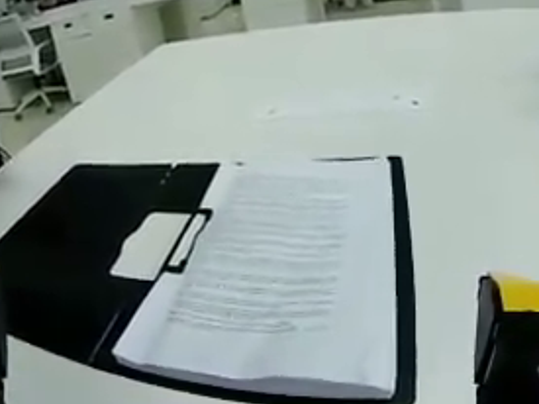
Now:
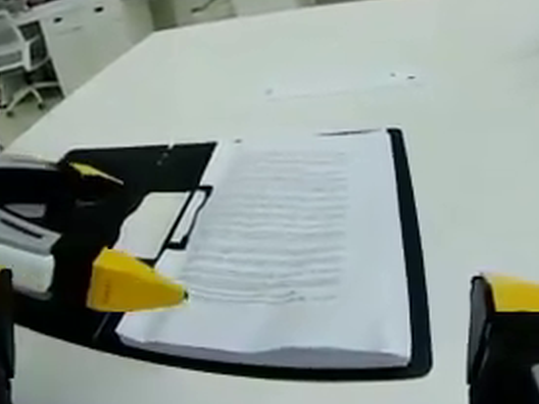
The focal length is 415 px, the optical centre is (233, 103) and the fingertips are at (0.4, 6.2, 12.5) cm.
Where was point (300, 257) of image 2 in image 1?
[295, 287]
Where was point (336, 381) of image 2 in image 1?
out of view
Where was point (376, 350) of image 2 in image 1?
[363, 382]
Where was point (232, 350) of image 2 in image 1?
[225, 375]
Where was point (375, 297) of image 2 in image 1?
[365, 329]
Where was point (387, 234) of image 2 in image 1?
[380, 265]
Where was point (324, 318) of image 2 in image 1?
[315, 349]
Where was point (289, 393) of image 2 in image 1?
out of view
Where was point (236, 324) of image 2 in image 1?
[229, 351]
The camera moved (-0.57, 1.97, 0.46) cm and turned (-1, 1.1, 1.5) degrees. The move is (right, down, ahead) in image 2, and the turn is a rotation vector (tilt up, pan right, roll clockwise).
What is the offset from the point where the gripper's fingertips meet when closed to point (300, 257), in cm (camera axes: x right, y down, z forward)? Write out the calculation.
Same point in image 1: (295, 287)
Lens distortion: too large to triangulate
Estimated depth ≈ 31.9 cm
Right of the camera ≈ 5.5 cm
Down from the camera ≈ 12.6 cm
From the fingertips = (right, down, depth) - fingertips = (5.5, 12.6, 31.9) - (0.4, 6.2, 12.5) = (5.1, 6.4, 19.4) cm
Is that point where the fingertips would close? no
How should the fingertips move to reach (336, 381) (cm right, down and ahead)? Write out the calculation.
Same point in image 1: out of view, so can't triangulate
Estimated depth ≈ 21.7 cm
Right of the camera ≈ 6.6 cm
Down from the camera ≈ 17.8 cm
From the fingertips = (right, down, depth) - fingertips = (6.6, 17.8, 21.7) - (0.4, 6.2, 12.5) = (6.2, 11.6, 9.2) cm
Is that point where the fingertips would close? no
